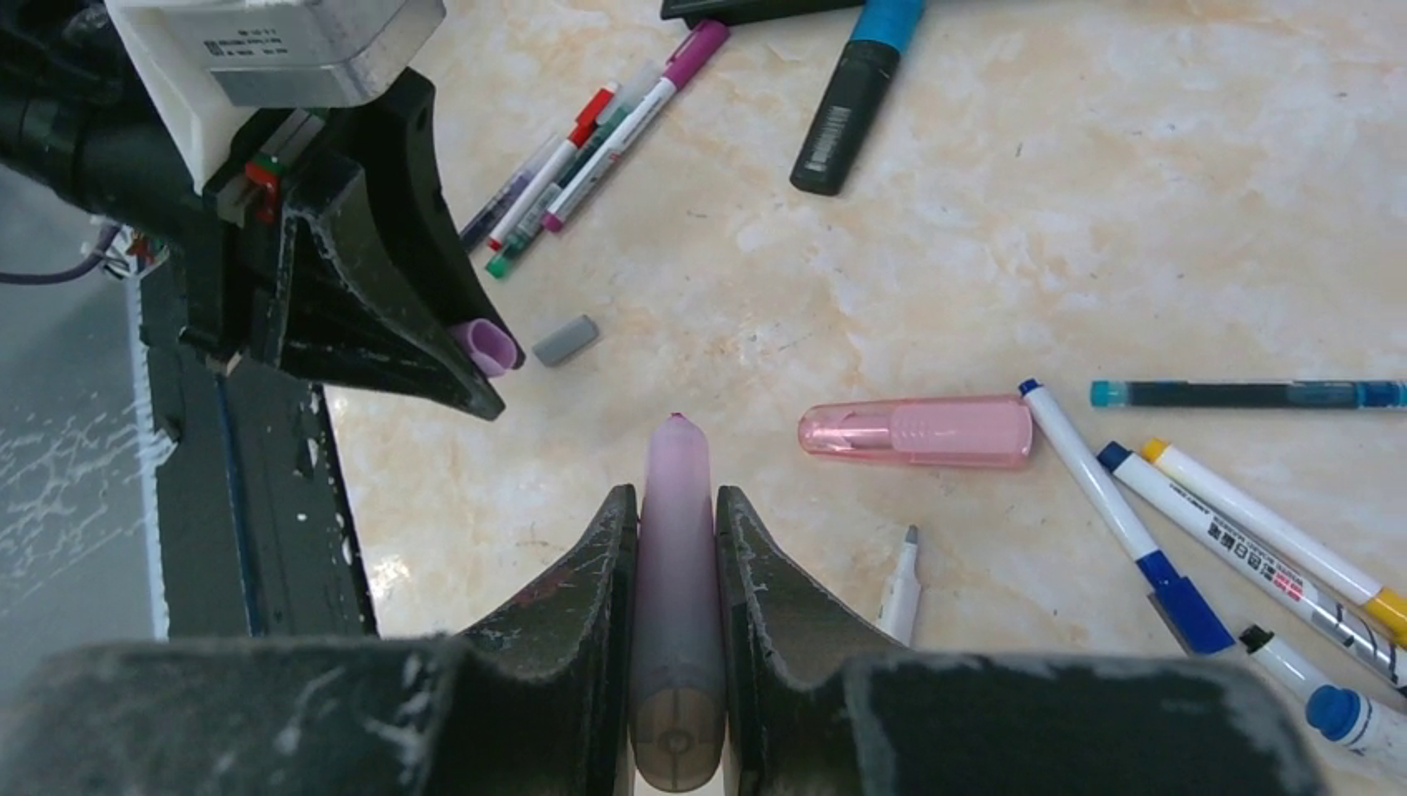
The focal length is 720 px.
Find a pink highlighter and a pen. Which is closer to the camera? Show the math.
Pink highlighter: at (925, 431), depth: about 26.7 cm
Pen: at (1369, 596), depth: about 21.0 cm
Compare the depths: 21.0 < 26.7
Closer: pen
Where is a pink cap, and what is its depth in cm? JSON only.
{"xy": [710, 33], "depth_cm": 37.2}
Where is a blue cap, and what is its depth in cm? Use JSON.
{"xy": [1336, 703], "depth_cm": 19.4}
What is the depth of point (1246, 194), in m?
0.266
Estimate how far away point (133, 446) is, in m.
0.434
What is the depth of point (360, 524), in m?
0.362
